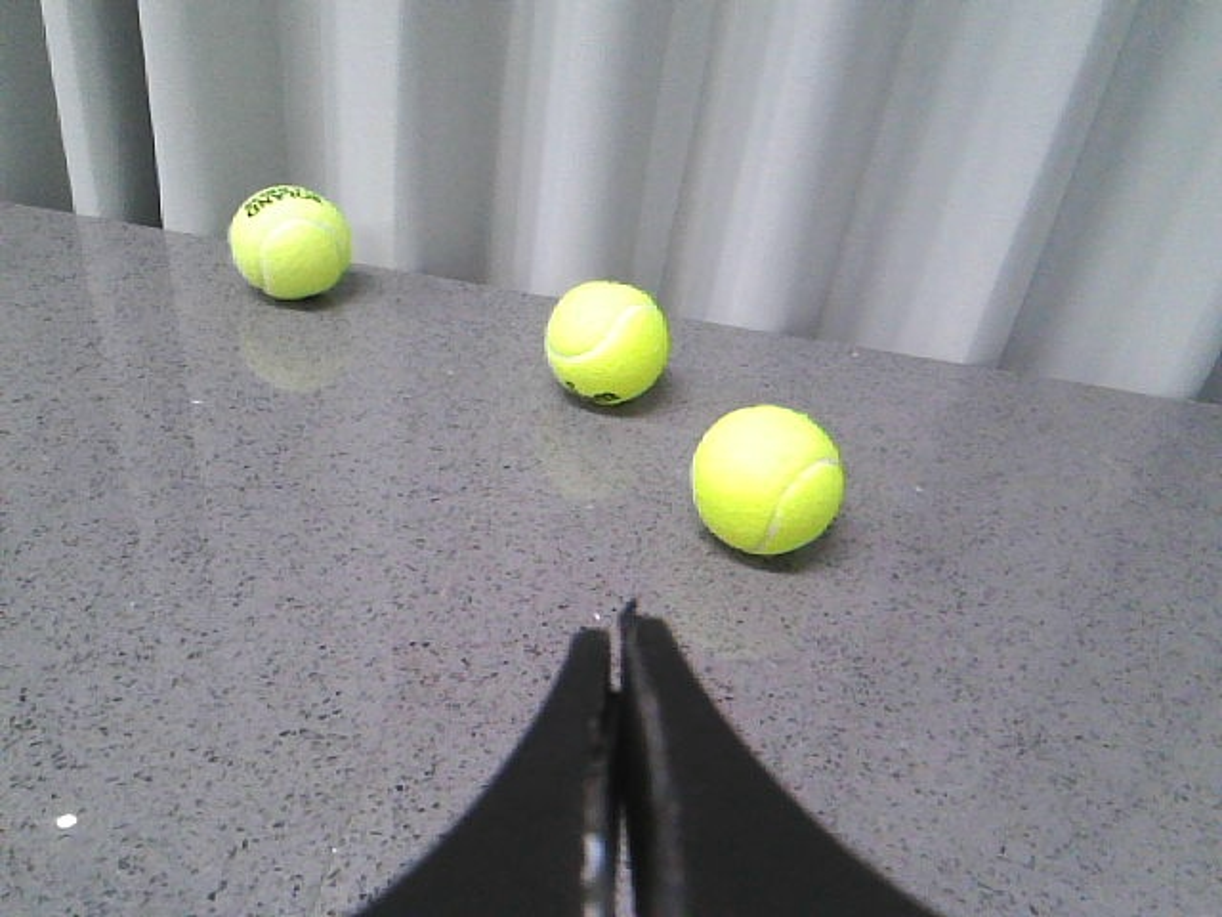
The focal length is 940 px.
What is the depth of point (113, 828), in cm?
27.9
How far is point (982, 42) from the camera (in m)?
0.564
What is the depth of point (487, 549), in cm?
40.7
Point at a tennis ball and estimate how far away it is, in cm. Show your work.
Pixel: (291, 237)
Endpoints: (290, 186), (290, 298)
Span in pixels = 298 - 186 = 112 px
Actual span ≈ 6.5 cm
Depth = focal length * actual span / span in pixels = 940 * 6.5 / 112 = 54.6 cm
